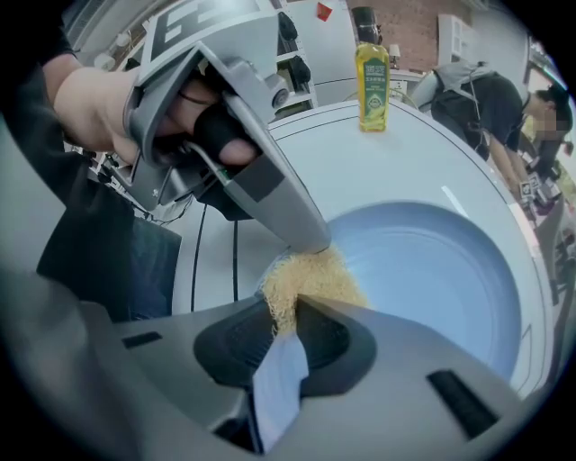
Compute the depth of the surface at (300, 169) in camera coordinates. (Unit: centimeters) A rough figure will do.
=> I'd say 20 cm.
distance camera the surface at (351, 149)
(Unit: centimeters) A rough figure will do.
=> 19 cm or so.
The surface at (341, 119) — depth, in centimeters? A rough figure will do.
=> Around 24 cm.
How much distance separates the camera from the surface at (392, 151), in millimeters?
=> It's about 164 mm away.
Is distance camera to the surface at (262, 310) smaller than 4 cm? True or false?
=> False.
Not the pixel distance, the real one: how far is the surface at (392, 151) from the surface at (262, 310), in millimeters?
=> Close to 267 mm.
